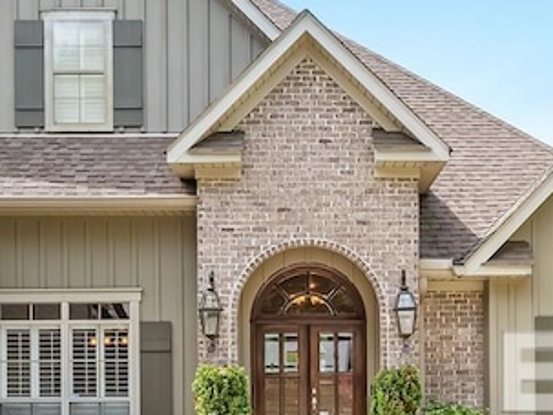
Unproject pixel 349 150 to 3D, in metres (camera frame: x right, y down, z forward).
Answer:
(0.86, -0.67, 11.52)

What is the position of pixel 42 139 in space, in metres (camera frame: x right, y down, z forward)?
(-3.05, -0.88, 12.79)

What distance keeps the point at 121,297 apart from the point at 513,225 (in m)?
4.91

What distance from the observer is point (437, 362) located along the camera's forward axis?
1239 centimetres

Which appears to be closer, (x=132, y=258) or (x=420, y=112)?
(x=132, y=258)

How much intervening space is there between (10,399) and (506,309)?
6298 millimetres

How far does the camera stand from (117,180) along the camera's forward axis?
1202 cm

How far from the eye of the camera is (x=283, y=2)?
16.5 m

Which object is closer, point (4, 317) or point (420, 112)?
point (4, 317)

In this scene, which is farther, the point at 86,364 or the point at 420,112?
the point at 420,112

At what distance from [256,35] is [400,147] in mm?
2845

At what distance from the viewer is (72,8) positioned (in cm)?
1286

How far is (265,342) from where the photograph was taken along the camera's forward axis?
12596 millimetres

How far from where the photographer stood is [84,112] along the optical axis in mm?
12934

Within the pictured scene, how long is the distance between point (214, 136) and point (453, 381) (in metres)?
4.34

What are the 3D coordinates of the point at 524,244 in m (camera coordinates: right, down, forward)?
(3.04, 0.45, 11.99)

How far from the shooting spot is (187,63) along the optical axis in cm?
1288

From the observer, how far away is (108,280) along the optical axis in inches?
486

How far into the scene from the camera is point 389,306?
1141cm

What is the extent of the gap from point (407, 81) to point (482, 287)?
4.54m

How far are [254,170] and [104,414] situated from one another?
3.62 m
